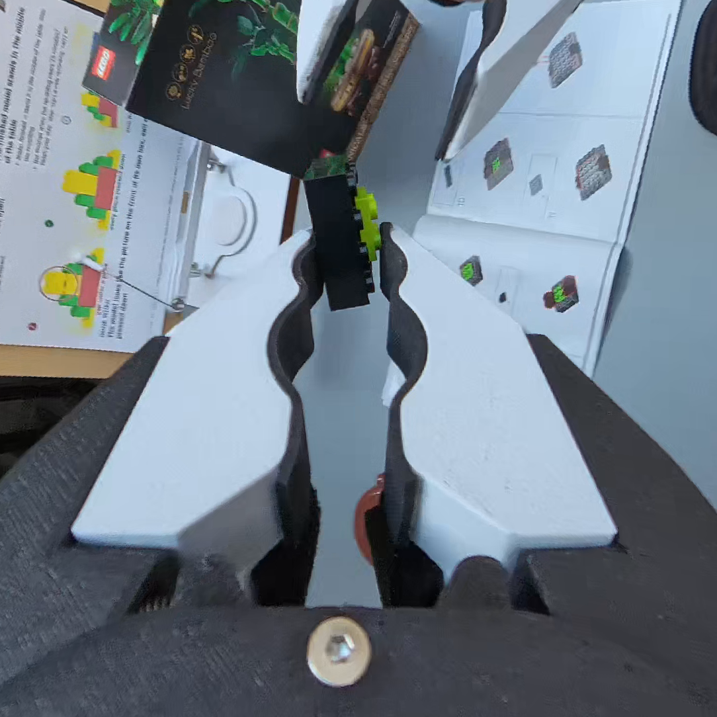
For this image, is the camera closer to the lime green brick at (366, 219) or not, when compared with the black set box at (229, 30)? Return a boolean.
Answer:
True
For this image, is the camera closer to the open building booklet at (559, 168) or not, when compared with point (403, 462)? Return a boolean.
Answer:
False
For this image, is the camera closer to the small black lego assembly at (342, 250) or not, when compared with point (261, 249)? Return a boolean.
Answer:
True
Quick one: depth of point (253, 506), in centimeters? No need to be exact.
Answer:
Approximately 7 cm
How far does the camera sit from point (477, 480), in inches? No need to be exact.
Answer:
Approximately 3 in
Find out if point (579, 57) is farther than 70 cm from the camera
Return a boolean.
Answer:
False
